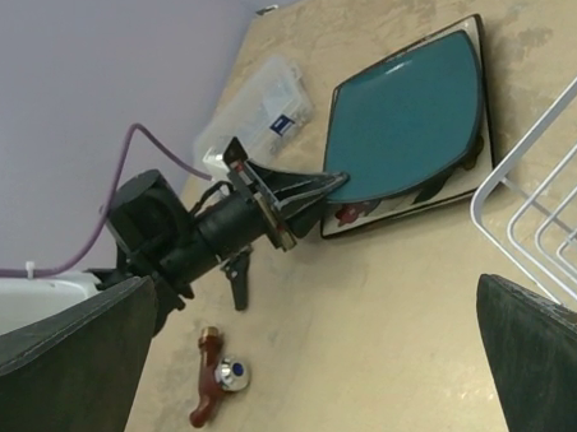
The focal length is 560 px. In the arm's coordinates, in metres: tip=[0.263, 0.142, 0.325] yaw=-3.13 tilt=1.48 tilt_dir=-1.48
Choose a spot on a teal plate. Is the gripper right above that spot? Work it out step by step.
Teal plate: pixel (410, 101)
Spot straight below the gripper: right of the image
Error right in the image ≈ -0.116 m
Error up in the image ≈ 0.343 m
Image right, in the arm's axes = (cos(yaw), sin(yaw)) = (cos(-3.13), sin(-3.13)) = (-1.000, -0.012)
Image up, in the arm's axes = (-sin(yaw), cos(yaw)) = (0.012, -1.000)
Move = error right * image right + error up * image up = -0.116 * (-1.000, -0.012) + 0.343 * (0.012, -1.000) = (0.120, -0.342) m
New position = tip + move = (0.263, 0.142) + (0.120, -0.342) = (0.383, -0.200) m
Length of the move = sqrt(0.120^2 + (-0.342)^2) = 0.362 m
Lined up (within 0.02 m)? 0.362 >= 0.02, so no
